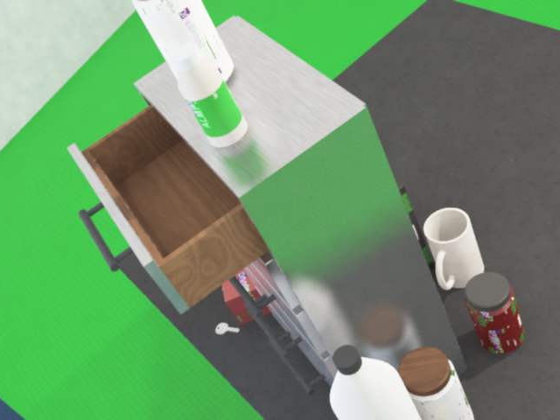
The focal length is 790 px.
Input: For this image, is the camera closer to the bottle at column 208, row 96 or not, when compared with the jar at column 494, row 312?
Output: Yes
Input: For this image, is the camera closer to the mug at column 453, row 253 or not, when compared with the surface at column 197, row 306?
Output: Yes
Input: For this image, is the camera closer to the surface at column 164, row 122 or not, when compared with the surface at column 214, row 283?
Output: No
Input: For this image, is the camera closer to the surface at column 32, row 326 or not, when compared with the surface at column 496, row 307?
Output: No
